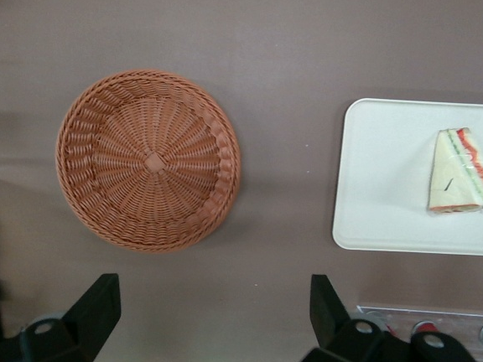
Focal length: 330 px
Question: Is the whole basket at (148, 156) right of the gripper or left of it? Tell me briefly.
Answer: left

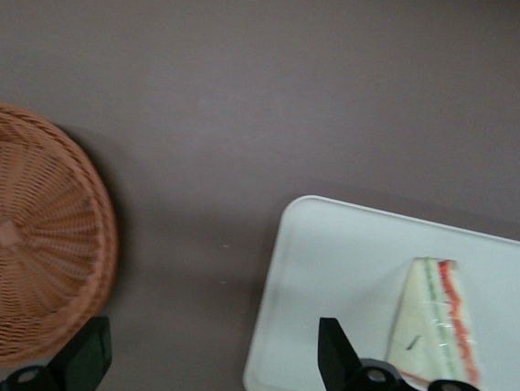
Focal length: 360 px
Question: Is the whole basket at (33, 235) right of the gripper or left of it? Tell me briefly.
Answer: left

